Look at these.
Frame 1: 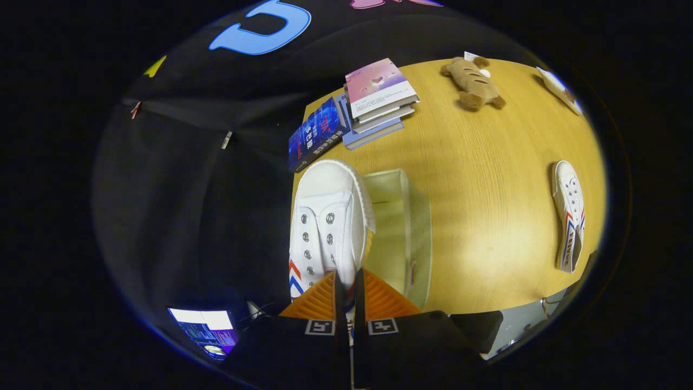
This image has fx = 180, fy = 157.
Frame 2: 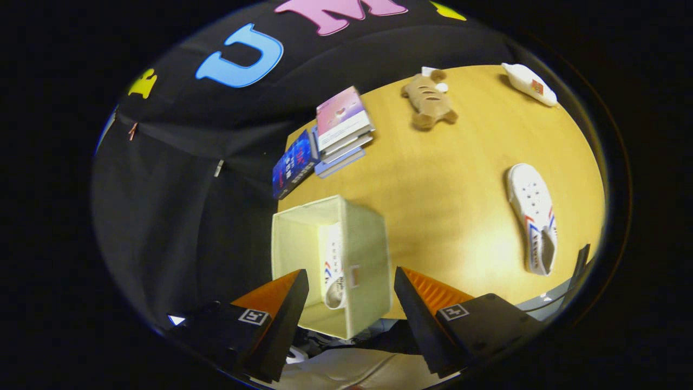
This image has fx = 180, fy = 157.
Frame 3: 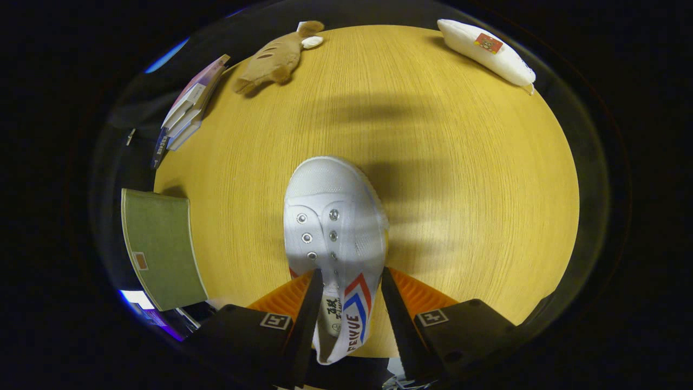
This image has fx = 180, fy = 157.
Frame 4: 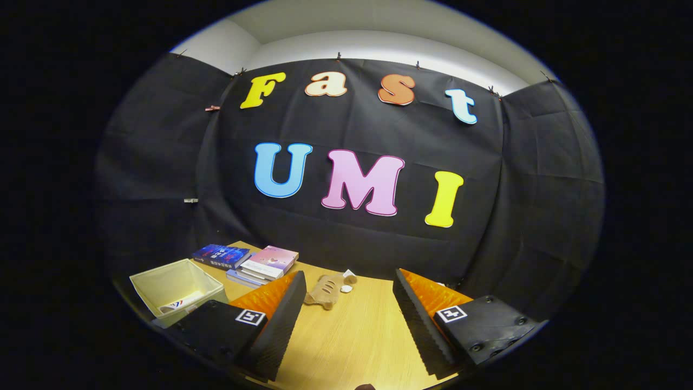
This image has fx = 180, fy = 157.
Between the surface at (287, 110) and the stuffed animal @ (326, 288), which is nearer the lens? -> the stuffed animal @ (326, 288)
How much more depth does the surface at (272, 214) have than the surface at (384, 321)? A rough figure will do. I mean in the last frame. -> 465 millimeters
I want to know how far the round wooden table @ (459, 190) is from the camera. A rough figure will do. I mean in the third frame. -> 145 millimeters
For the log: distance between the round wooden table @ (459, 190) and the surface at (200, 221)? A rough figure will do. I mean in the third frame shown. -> 410 millimeters
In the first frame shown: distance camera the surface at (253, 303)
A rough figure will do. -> 649 millimeters
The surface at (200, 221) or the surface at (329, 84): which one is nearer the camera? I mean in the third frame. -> the surface at (329, 84)
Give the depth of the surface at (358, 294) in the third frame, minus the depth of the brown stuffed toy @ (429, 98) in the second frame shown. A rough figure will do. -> -215 millimeters
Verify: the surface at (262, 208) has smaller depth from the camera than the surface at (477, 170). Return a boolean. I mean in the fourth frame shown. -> false
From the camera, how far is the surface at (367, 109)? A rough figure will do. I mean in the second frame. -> 537 millimeters
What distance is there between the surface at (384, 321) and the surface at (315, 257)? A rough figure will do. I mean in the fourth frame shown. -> 548 millimeters
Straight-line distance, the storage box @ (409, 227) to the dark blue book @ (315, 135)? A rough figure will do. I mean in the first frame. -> 436 millimeters
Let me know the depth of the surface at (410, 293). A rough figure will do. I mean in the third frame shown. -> 95 millimeters
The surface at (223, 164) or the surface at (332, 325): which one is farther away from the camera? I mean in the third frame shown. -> the surface at (223, 164)
